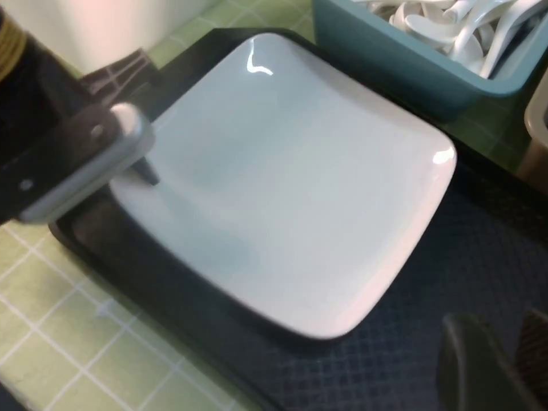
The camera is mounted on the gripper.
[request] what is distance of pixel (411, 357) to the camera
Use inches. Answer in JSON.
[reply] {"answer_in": 15.1}
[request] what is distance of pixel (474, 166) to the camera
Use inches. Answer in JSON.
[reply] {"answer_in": 18.5}
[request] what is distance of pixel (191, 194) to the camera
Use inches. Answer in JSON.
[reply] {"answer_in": 17.1}
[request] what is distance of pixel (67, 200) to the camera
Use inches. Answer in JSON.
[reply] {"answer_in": 11.4}
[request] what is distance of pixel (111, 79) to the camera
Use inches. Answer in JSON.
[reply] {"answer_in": 14.0}
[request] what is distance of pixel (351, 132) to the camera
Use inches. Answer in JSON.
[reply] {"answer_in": 18.6}
